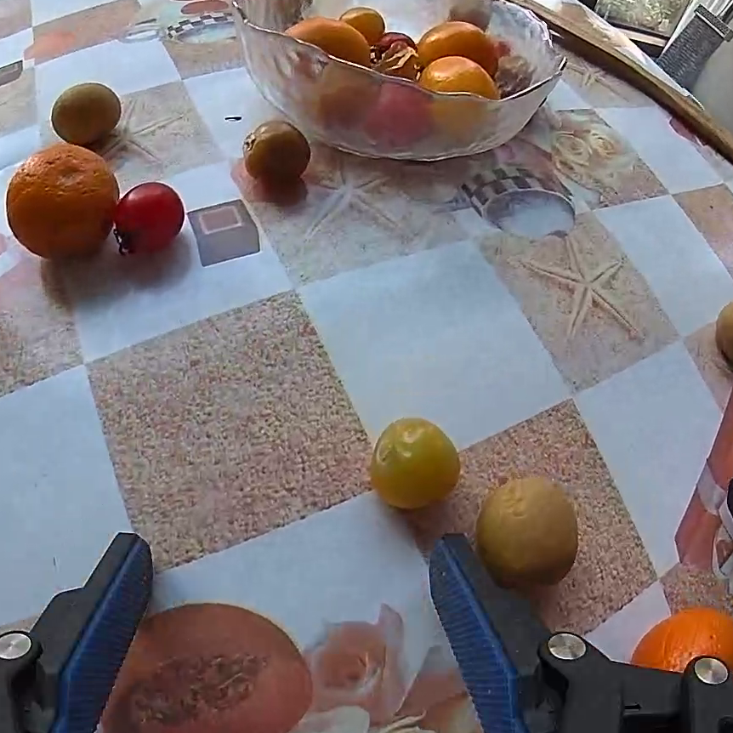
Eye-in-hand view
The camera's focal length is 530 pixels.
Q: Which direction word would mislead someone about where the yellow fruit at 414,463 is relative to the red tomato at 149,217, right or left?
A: left
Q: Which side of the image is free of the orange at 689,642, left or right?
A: left
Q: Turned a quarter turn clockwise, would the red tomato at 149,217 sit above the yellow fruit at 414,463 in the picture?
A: yes
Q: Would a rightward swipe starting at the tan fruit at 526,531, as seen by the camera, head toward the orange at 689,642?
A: yes
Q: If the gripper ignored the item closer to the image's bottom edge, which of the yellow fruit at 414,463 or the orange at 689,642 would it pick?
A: the yellow fruit
